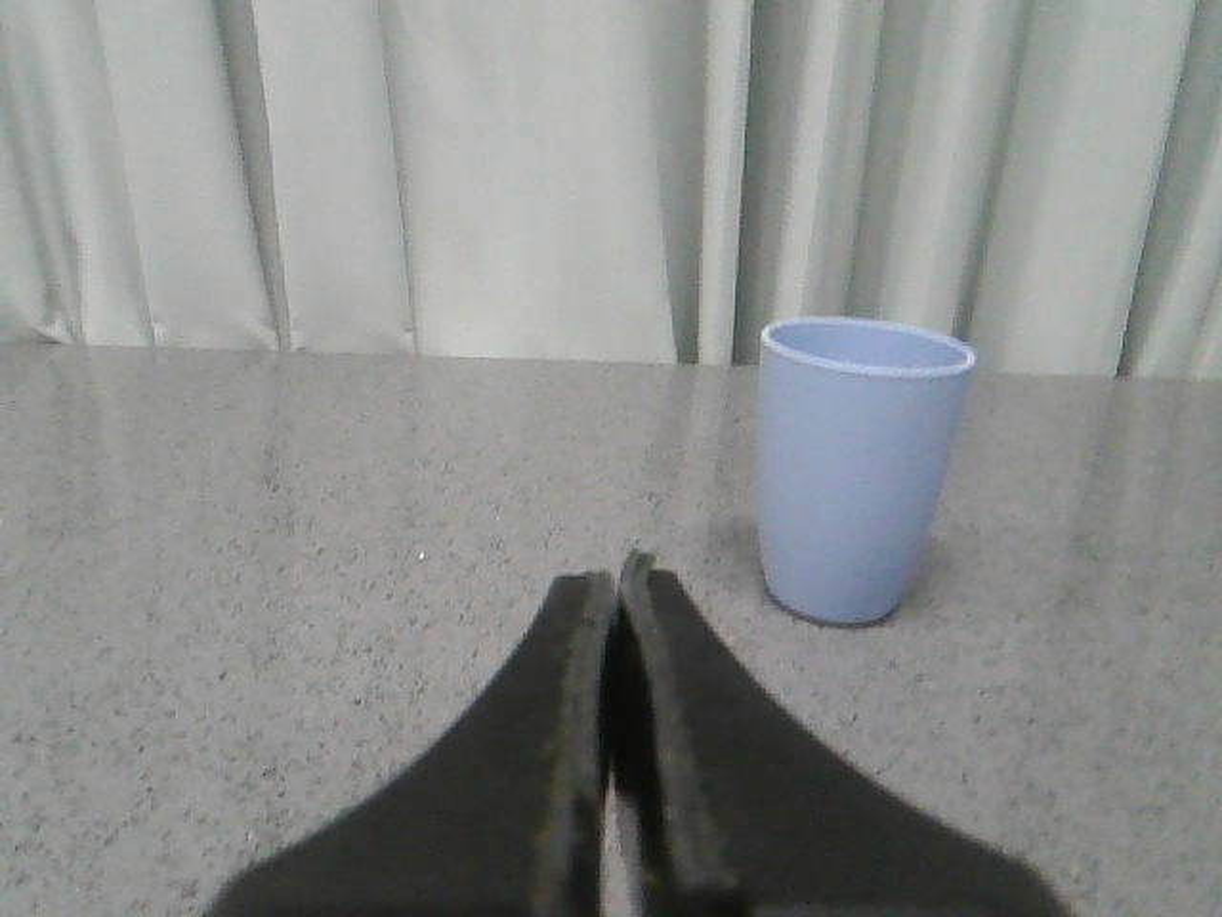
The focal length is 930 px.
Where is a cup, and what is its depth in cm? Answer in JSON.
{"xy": [860, 392], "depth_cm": 32.3}
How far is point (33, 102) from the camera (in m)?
0.60
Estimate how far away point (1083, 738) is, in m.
0.31
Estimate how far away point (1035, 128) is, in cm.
69.1
